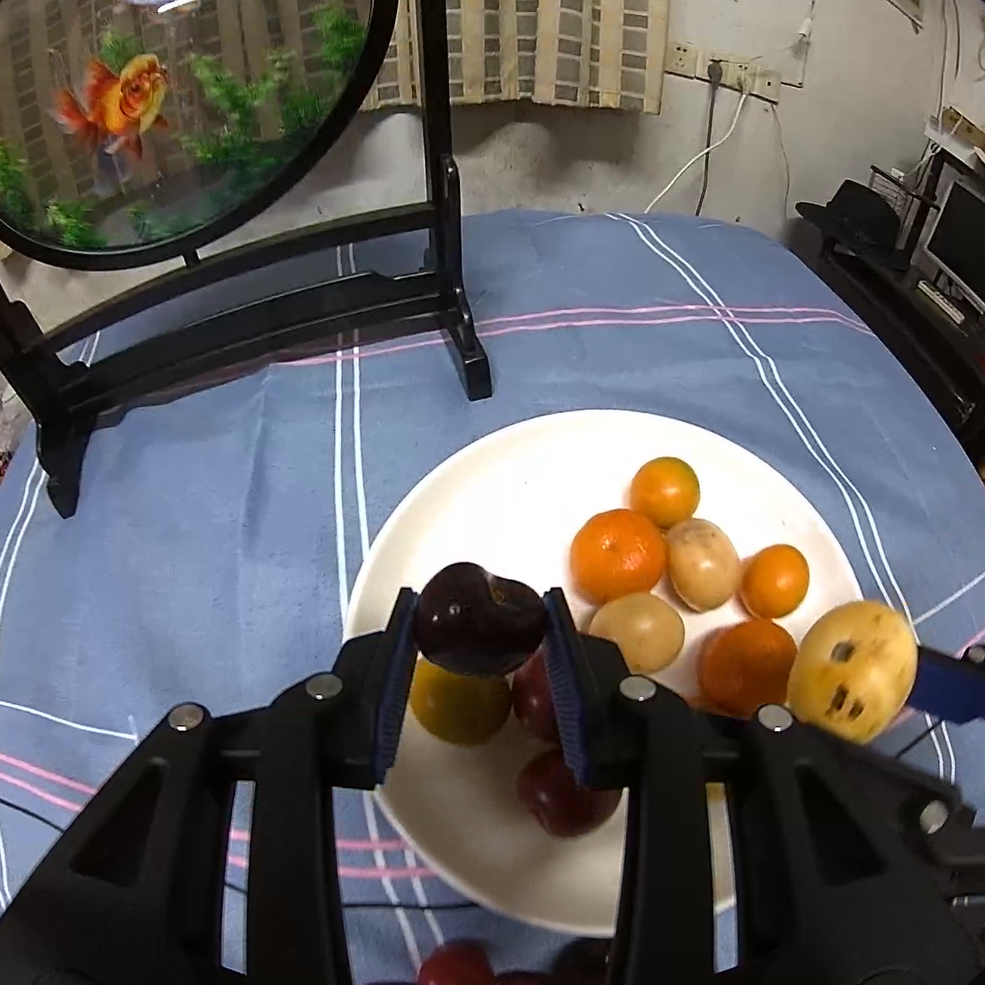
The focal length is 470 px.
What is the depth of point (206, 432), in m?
0.289
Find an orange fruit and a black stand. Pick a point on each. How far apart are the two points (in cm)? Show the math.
Orange fruit: pixel (619, 551), depth ≈ 19.5 cm
Black stand: pixel (433, 302), depth ≈ 31.9 cm
Offset in the image plane ≈ 18.5 cm
Depth offset = 31.9 − 19.5 = 12.4 cm
Total distance = √(offset in the image plane² + depth offset²) = √(18.5² + 12.4²) = 22.3 cm
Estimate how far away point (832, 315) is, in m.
0.350
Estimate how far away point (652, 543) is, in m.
0.196
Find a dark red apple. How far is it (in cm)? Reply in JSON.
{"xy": [564, 808], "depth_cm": 13.2}
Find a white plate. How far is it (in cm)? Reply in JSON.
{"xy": [509, 501], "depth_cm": 23.7}
